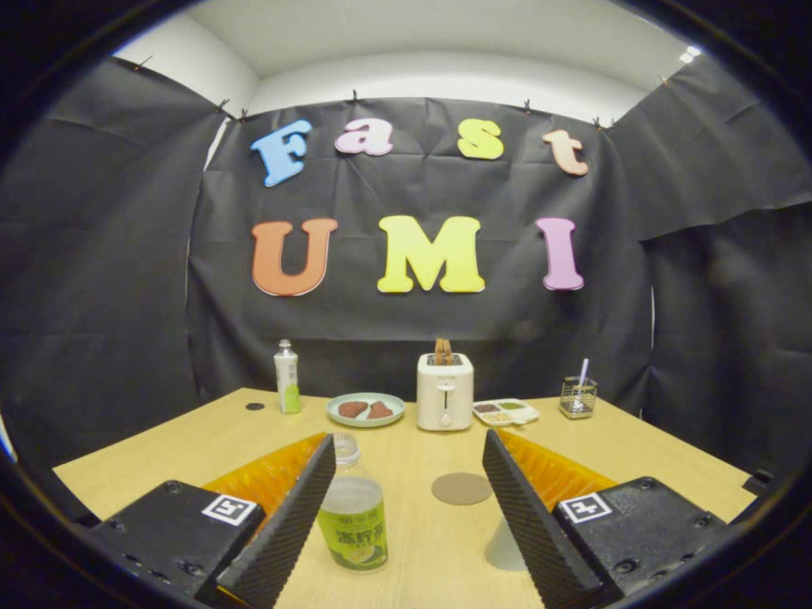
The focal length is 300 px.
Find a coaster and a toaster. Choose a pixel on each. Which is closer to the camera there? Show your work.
Coaster: at (460, 488), depth ≈ 37.8 cm
Toaster: at (443, 379), depth ≈ 60.2 cm
Compare the depths: 37.8 < 60.2
Closer: coaster
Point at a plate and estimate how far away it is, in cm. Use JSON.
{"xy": [369, 397], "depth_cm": 81.1}
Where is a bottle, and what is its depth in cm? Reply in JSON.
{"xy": [283, 359], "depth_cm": 66.4}
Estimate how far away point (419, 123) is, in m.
0.976
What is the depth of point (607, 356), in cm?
92.1
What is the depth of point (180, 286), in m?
0.801
